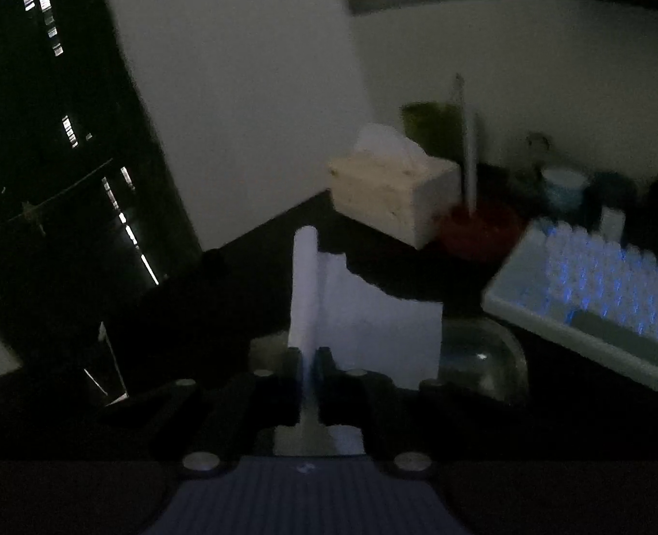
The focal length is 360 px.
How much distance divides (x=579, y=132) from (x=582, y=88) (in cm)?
6.6

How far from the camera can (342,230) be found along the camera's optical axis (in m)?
0.45

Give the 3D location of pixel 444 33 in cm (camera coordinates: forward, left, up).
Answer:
(45.3, -18.3, 35.7)

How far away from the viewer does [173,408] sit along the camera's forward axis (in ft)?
0.23

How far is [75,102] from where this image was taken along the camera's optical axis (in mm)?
801

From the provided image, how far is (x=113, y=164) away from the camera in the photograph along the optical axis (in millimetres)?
947

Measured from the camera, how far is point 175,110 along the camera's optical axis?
89.8 centimetres

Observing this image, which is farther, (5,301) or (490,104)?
(5,301)

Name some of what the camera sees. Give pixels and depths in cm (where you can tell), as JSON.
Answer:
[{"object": "white tissue", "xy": [372, 320]}, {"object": "keyboard", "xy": [609, 295], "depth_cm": 23.6}]

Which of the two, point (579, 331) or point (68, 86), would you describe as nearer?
point (579, 331)

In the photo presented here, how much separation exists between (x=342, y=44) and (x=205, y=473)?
697mm

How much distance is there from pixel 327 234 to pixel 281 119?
17.53 inches

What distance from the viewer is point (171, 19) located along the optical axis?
70.6 centimetres

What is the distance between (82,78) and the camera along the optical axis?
786 mm

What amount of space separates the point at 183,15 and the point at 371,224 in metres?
0.75

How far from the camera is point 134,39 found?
78.7 cm

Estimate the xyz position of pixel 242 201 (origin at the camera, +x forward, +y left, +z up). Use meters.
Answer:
(1.001, 0.243, 0.187)

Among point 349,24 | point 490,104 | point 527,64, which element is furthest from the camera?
point 349,24
